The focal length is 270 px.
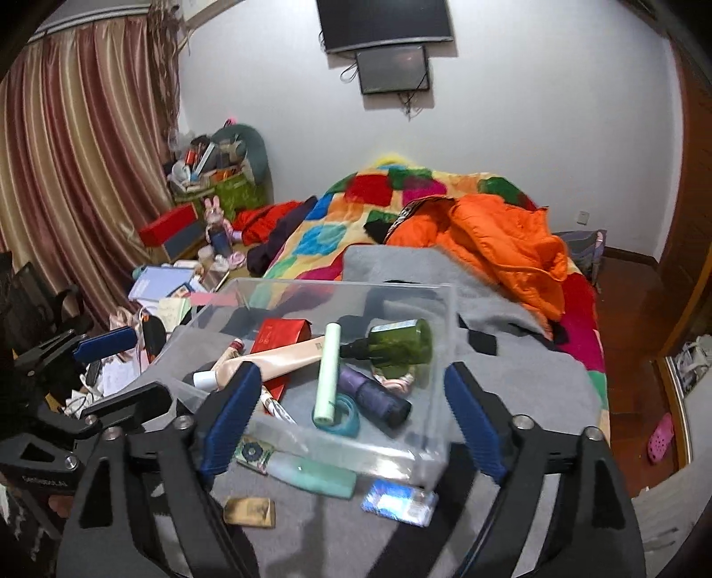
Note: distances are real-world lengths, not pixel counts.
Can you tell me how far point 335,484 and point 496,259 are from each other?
15.43 inches

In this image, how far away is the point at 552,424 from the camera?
0.170 m

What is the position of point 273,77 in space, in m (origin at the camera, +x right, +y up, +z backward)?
(-0.510, 1.436, -1.334)

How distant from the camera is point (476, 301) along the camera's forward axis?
400 mm

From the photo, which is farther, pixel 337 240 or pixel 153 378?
pixel 337 240

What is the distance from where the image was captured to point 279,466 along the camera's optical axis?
0.181 metres

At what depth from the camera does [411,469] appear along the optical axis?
5.45 inches

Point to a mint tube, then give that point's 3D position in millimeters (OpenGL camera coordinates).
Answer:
[314,475], at (-27, -135, -172)

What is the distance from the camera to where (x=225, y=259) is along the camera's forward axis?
109.5 cm

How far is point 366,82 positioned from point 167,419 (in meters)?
1.674

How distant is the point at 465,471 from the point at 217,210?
1.308 metres

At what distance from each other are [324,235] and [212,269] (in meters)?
0.568

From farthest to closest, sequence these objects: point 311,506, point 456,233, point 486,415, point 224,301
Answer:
point 456,233, point 224,301, point 311,506, point 486,415

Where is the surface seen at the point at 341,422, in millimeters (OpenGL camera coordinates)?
(-8, -103, -205)

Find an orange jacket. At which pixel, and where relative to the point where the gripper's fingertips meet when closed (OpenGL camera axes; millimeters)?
(503, 248), offset (251, 113, -273)

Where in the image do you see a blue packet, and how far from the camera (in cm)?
[399,499], 15.3 cm

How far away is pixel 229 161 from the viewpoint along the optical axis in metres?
1.611

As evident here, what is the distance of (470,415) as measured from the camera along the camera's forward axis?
84 millimetres

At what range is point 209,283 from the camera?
3.037ft

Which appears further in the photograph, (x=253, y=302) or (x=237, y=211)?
(x=237, y=211)
